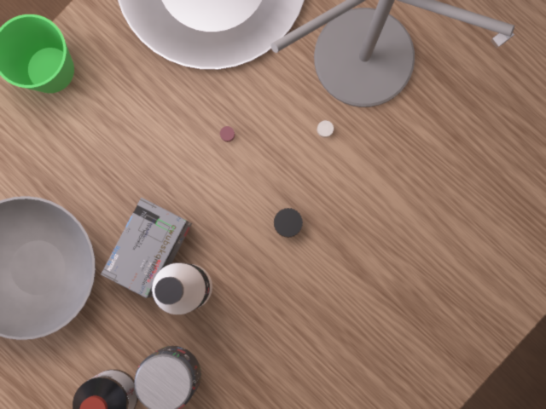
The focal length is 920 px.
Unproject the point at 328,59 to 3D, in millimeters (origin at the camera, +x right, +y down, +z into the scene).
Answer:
(74, -193, 1215)

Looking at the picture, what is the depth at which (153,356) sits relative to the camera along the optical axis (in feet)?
3.613

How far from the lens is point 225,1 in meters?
1.232

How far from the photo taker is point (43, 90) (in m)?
1.180

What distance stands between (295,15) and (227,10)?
0.094 meters

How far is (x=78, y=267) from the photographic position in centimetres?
119.8

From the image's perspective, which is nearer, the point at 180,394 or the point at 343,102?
the point at 180,394

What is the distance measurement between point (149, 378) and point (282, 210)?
272mm

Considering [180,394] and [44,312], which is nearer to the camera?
[180,394]

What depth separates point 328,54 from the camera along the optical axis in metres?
1.216

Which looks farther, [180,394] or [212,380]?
[212,380]

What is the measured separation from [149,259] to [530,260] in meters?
0.498

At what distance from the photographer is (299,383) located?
3.935 feet

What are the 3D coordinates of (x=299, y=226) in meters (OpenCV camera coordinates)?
(0.035, 0.028, 1.185)

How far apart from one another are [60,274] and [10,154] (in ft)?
0.575

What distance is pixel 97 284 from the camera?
1.211m

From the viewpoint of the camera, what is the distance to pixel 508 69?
122.7cm
